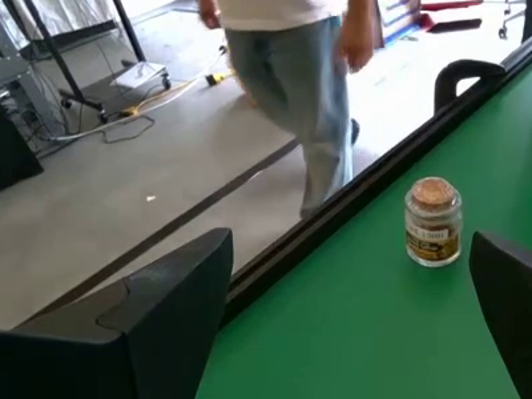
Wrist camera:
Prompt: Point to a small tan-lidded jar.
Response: (430, 224)

